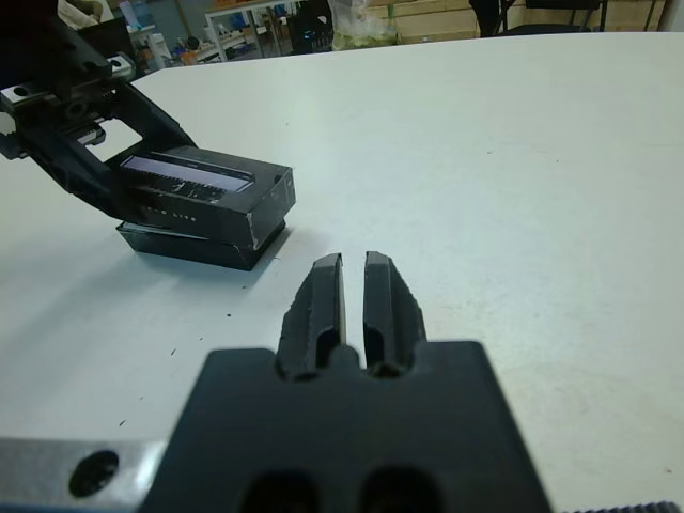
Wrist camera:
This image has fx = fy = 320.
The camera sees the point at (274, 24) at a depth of 132.8 inches.
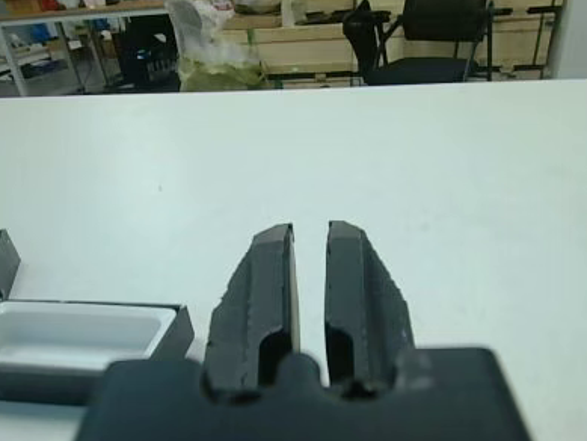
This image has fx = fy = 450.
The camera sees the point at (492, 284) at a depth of 9.5 inches.
